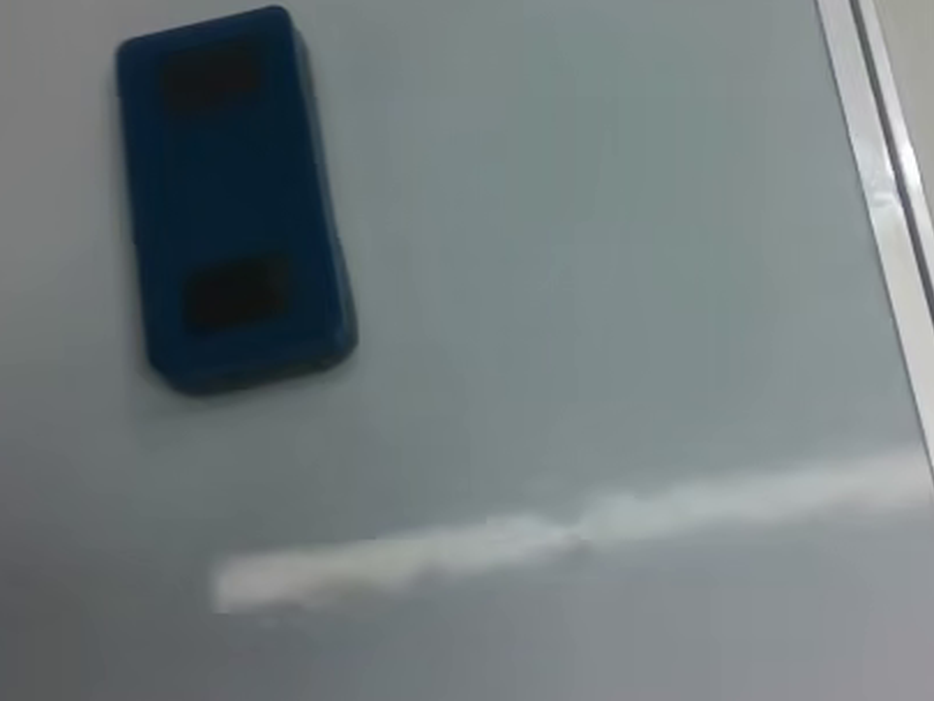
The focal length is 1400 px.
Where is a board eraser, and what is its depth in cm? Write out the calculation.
Position in the image: (243, 282)
Endpoints: (133, 219), (326, 184)
Span in the image = √((326 − 133)² + (219 − 184)²) = 196 px
True span ≈ 5.6 cm
Depth = focal length × true span ÷ span in the image = 1400 × 5.6 ÷ 196 = 40.0 cm
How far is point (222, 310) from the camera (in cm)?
38.8
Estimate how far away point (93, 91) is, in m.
0.448
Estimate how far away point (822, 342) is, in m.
0.393
